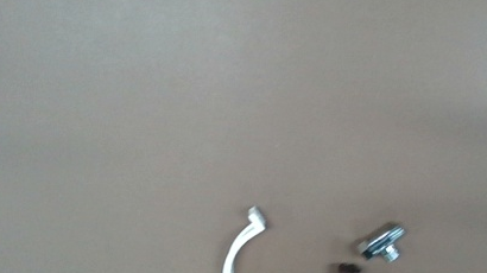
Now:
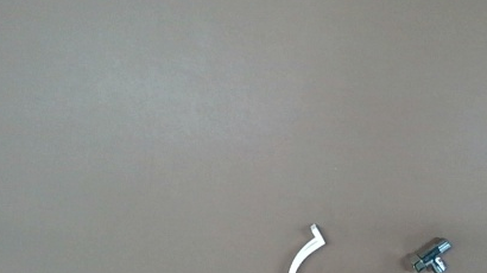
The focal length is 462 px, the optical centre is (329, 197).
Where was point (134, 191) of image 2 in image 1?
[51, 170]
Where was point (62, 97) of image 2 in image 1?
out of view
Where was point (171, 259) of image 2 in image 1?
[99, 242]
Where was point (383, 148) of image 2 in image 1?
[330, 123]
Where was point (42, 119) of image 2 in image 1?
out of view
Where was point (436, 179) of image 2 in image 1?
[391, 159]
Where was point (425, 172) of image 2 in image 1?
[378, 151]
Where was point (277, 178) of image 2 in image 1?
[210, 156]
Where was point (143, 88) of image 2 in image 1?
[47, 51]
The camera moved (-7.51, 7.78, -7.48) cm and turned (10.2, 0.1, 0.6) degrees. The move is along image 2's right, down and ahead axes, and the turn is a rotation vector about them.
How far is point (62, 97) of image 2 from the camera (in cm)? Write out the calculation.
Match in image 1: out of view, so can't triangulate
Depth by eye ≈ 61.7 cm
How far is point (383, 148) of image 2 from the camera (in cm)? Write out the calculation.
Match in image 1: (330, 123)
Lens distortion: small
Corrected for the turn = (330, 123) rotated by (-10.2, -0.1, -0.6) degrees = (329, 206)
Shift in y = 206 − 148 = 58 px
Pixels from centre = 206 − 197 = 9 px
Depth = (focal length × move down − pixels from centre × move ahead) / shift = (462 × 7.78 − 9 × (-7.48)) / 58 = (3594.36 − (-67.32)) / 58 = 3661.68 / 58 = 63.1 cm
